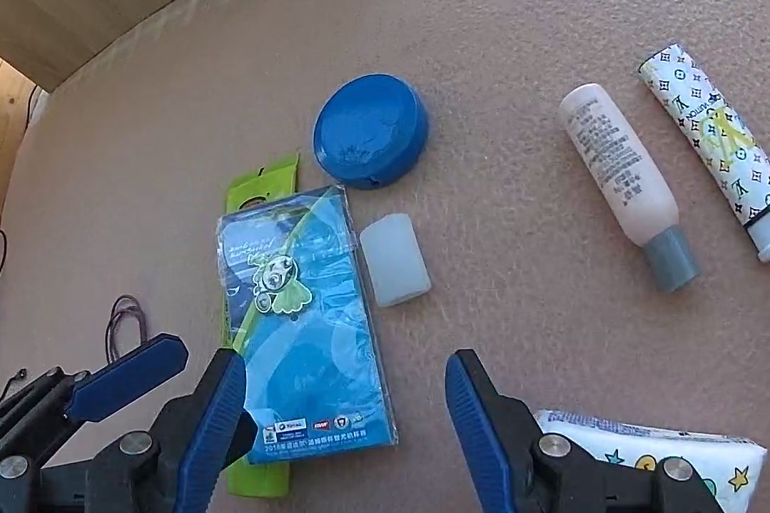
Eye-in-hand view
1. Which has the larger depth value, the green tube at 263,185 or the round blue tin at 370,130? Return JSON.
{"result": "green tube"}
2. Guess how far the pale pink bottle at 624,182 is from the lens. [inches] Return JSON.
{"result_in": 4.5}
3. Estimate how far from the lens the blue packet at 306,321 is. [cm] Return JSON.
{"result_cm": 16.8}
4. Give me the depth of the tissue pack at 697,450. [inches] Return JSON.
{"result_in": 3.1}
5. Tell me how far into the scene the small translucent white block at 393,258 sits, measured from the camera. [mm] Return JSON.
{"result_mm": 159}
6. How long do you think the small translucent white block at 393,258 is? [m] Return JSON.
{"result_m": 0.032}
